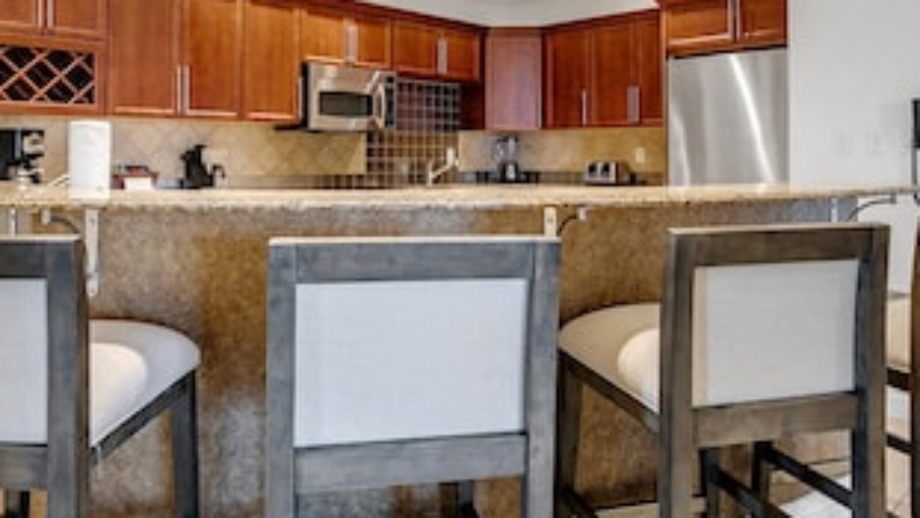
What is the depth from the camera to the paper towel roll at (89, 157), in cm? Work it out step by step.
Opposite edges: (89, 119), (89, 195)
Physical size parallel to the image plane ≈ 19.4 cm
Size in pixels = 195 - 119 = 76 px
Focal length ≈ 780 px
Distance = focal length · physical size / size in pixels = 780 · 19.4 / 76 = 199.1 cm
